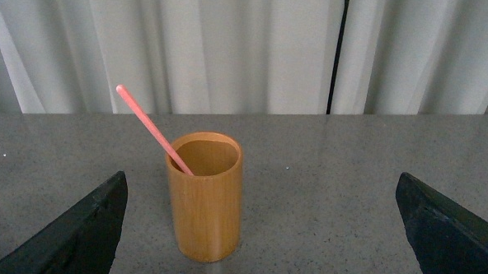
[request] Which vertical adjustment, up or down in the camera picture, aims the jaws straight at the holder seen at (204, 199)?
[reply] down
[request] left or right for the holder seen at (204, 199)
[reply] left
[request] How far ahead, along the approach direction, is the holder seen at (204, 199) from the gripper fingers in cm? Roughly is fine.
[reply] 16
